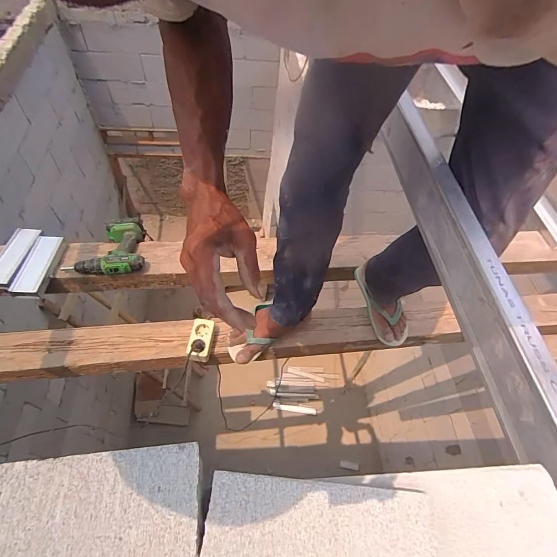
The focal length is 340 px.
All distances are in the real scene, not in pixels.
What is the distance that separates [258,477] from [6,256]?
1026 millimetres

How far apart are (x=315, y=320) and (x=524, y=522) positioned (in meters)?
0.698

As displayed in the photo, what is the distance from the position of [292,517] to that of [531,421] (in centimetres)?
27.1

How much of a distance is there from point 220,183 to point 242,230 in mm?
69

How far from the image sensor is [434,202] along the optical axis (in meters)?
0.517

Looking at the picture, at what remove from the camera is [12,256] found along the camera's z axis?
3.040ft

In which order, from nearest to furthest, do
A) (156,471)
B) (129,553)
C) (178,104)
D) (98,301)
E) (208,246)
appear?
(129,553)
(156,471)
(208,246)
(178,104)
(98,301)

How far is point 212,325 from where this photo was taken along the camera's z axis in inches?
34.90

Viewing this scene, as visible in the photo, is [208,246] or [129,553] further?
[208,246]

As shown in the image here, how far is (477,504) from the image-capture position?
11.04 inches

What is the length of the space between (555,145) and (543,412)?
12.15 inches

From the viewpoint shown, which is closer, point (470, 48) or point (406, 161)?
point (470, 48)

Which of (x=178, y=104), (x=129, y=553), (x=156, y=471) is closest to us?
(x=129, y=553)

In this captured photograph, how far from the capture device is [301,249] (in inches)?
26.70

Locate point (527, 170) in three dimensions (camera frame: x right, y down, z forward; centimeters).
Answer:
(31.1, -13.5, 45.1)

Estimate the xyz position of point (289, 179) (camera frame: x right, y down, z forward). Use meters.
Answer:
(0.017, -0.166, 0.588)

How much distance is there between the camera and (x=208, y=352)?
2.771 feet

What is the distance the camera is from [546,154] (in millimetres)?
435

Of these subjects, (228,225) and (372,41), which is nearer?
(372,41)

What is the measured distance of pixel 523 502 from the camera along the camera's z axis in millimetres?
283

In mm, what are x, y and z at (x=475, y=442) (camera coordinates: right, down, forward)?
(1228, 1038, 2176)

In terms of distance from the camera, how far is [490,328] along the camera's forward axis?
0.406m

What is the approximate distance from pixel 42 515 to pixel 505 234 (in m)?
0.608
